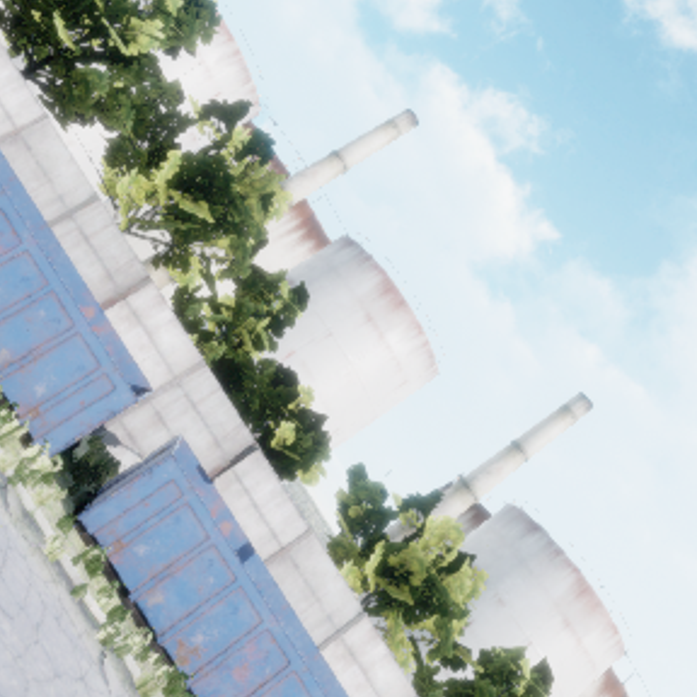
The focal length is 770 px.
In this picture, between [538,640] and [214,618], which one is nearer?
[214,618]

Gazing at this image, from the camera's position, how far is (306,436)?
28141mm

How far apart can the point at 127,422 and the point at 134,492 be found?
282 inches

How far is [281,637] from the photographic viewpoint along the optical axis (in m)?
16.6

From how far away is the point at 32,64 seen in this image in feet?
83.3

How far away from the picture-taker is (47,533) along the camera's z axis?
14.1 m

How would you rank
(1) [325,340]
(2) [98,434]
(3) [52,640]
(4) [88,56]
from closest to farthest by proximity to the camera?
(3) [52,640], (2) [98,434], (4) [88,56], (1) [325,340]

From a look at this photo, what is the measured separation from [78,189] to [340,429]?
118 ft

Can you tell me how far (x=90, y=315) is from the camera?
2005 cm

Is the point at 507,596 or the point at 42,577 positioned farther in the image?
the point at 507,596

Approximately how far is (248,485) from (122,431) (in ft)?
12.9

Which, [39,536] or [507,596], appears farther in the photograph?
[507,596]

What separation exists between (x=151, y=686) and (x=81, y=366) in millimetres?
5980

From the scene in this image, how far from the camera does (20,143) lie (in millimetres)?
22221

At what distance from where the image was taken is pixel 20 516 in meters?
13.5

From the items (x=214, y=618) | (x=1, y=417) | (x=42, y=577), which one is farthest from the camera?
(x=214, y=618)

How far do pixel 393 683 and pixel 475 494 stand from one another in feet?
111

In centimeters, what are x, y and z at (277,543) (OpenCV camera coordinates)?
(-208, 540, 2340)

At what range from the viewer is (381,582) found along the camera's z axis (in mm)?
24739

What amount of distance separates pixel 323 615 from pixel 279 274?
13.0 m

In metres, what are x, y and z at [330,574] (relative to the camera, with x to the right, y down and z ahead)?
(-0.55, 6.38, 23.84)

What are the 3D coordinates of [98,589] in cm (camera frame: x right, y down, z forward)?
(-461, 427, 1509)

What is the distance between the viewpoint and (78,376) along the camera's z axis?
1592 centimetres
